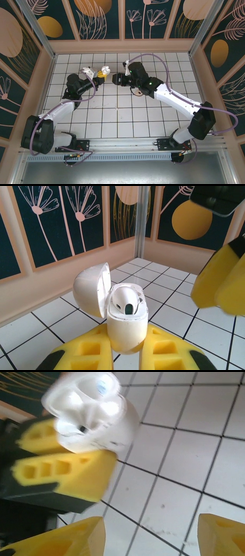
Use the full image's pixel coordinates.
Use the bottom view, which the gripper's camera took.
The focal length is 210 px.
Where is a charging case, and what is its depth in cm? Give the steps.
Position in the image: (95, 409)
Opposite edges: (67, 373), (110, 450)
Span in pixels = √((110 - 67)² + (450 - 373)²) = 88 px
True span ≈ 4.9 cm
Distance = focal length · true span / span in pixels = 210 · 4.9 / 88 = 11.7 cm
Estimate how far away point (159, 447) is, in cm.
43.4
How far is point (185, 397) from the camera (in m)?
0.435
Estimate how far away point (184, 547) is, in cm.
33.2
